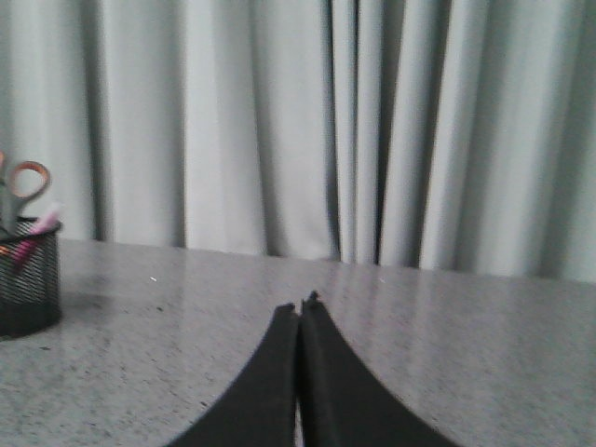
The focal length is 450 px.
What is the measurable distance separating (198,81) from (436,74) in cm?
34.0

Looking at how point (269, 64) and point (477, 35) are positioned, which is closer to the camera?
point (477, 35)

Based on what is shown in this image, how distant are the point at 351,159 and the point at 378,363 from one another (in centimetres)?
33.6

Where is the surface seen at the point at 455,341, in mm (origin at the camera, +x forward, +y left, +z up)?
(447, -150, -124)

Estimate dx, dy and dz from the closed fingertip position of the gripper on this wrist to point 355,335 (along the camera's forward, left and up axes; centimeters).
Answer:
(33.1, -5.2, -8.8)

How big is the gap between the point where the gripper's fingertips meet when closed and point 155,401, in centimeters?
26.0

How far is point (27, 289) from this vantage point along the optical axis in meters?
0.42

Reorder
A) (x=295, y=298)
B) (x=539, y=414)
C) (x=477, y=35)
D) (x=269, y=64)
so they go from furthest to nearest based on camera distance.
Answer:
(x=269, y=64) → (x=477, y=35) → (x=295, y=298) → (x=539, y=414)

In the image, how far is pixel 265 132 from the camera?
0.70 meters

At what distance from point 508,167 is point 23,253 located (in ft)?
1.94

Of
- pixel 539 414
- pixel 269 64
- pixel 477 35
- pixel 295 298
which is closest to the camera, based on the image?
pixel 539 414

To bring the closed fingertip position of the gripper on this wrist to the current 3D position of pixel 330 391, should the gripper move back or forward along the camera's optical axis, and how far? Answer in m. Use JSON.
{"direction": "back", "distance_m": 0.043}

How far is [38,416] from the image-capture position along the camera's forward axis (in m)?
0.31

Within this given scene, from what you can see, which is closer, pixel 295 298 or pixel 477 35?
pixel 295 298

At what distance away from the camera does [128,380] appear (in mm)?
356

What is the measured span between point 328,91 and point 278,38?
109mm

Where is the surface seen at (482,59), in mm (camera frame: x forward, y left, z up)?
(629, -248, 212)

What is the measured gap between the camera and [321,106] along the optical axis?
66.6 centimetres

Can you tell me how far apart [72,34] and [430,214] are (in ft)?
1.96

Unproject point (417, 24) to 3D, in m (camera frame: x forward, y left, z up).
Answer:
(0.620, -0.157, 0.255)

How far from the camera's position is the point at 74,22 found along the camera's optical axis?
0.69m

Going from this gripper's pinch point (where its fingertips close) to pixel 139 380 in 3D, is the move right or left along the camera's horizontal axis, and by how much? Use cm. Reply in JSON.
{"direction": "left", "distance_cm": 12.7}

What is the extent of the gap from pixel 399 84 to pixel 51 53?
51.1 cm

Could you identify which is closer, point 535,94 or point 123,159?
point 535,94

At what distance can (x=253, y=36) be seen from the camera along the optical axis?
0.67m

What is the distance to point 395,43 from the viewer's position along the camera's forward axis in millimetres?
639

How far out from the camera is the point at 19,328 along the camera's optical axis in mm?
418
